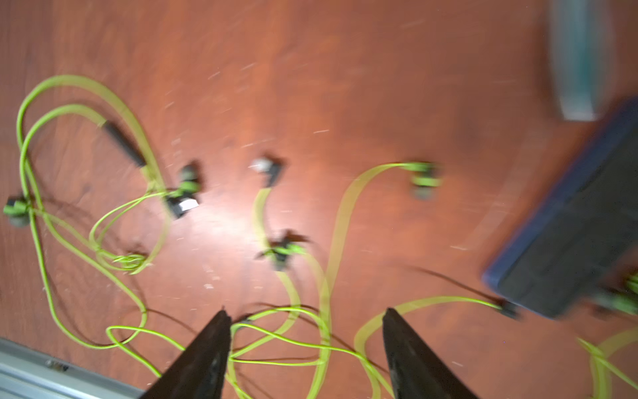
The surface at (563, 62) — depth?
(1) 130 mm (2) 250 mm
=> (1) 130 mm
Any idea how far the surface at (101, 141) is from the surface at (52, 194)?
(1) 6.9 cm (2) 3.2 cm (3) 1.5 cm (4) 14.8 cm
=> (1) 6.9 cm
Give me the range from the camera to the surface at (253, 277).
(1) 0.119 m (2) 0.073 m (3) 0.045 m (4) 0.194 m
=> (4) 0.194 m
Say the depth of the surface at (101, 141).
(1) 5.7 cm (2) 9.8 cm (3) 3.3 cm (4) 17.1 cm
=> (4) 17.1 cm
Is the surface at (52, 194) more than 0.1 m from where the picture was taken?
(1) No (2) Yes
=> (2) Yes
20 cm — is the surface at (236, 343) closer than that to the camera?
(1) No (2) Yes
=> (2) Yes
